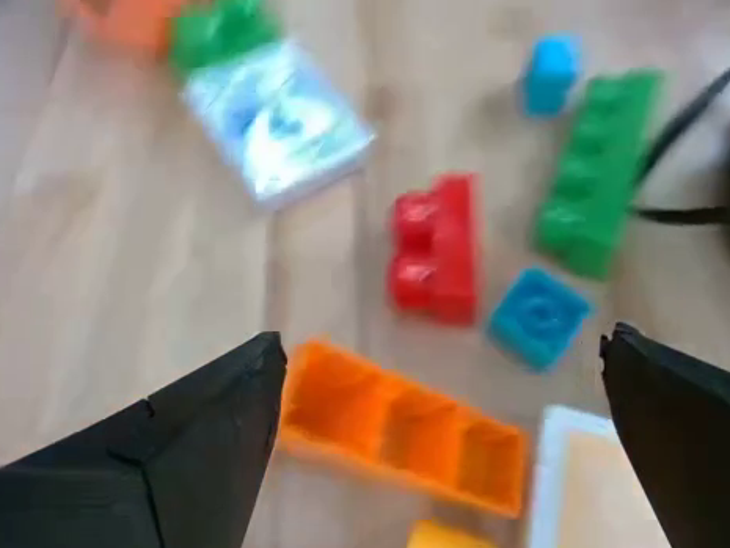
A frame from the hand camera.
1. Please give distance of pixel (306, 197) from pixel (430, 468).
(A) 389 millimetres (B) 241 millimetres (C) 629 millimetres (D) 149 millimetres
(D)
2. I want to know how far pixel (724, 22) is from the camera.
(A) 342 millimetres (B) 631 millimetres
(A)
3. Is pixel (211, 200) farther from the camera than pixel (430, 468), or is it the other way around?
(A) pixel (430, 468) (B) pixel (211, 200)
(B)
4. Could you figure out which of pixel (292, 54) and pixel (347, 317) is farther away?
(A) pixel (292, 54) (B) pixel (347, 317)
(A)
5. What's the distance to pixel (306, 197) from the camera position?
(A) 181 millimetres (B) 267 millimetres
(B)
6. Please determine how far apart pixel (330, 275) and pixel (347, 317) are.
24 millimetres.
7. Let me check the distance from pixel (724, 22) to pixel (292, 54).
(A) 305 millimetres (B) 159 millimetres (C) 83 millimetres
(A)
